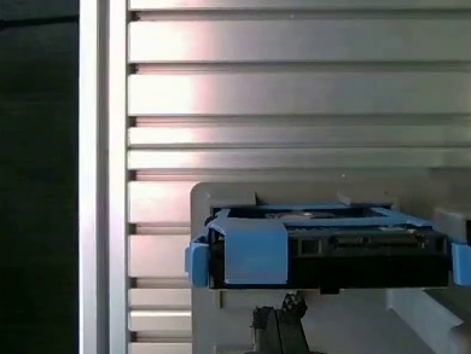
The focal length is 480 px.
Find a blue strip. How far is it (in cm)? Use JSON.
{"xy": [463, 265], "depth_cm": 19.0}
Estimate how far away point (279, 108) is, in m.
0.357
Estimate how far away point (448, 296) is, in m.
0.346
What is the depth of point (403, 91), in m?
0.357
